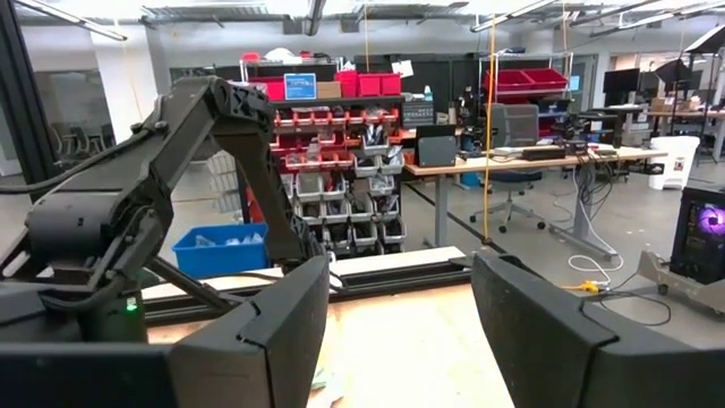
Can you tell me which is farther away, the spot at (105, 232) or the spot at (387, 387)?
the spot at (387, 387)
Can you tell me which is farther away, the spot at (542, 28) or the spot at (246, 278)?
the spot at (542, 28)
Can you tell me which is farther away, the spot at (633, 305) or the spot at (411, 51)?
the spot at (411, 51)
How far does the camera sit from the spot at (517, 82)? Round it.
497 cm
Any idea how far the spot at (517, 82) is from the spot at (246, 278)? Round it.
513 cm
